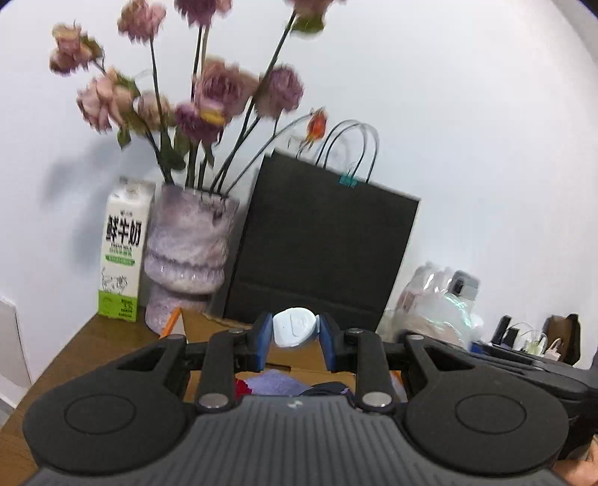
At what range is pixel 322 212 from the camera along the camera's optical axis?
41.9 centimetres

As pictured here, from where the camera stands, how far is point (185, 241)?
0.37m

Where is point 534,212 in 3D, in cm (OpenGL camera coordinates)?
(74.5, 12.1, -63.2)

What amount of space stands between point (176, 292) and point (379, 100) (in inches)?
20.42

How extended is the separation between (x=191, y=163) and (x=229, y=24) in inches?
13.21

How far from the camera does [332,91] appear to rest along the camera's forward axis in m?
0.47

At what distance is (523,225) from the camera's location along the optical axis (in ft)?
2.08

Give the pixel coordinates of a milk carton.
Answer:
(123, 254)

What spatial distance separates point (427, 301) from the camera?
0.55m

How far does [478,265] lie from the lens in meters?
0.62

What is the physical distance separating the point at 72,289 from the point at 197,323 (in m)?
0.35

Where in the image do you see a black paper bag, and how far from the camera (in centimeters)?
(321, 247), 42.7 centimeters

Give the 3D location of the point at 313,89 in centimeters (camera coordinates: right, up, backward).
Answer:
(3.1, 30.6, -46.9)

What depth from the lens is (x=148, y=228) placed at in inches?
15.39

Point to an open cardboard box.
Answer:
[299, 365]

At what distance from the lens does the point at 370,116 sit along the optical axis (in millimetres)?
498

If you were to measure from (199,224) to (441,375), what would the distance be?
356 millimetres

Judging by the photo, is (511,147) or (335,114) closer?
(335,114)

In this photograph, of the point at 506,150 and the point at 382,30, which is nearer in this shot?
the point at 382,30

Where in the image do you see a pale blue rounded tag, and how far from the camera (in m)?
(293, 332), 0.136 m

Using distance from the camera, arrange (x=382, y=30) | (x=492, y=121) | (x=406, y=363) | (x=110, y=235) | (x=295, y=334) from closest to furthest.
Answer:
(x=406, y=363) < (x=295, y=334) < (x=110, y=235) < (x=382, y=30) < (x=492, y=121)
